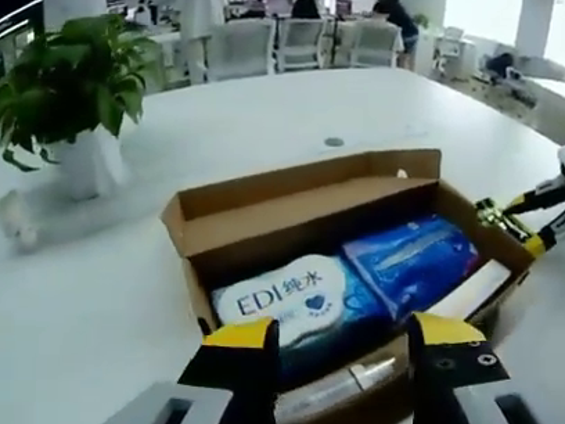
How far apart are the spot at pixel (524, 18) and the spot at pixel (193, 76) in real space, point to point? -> Close to 5.04 m.
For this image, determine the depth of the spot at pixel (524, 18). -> 2.73 m or so.
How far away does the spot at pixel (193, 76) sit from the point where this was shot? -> Around 2.36 m.
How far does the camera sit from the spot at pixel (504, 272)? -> 0.22 m or so.
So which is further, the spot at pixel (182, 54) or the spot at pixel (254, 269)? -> The spot at pixel (182, 54) is deeper.
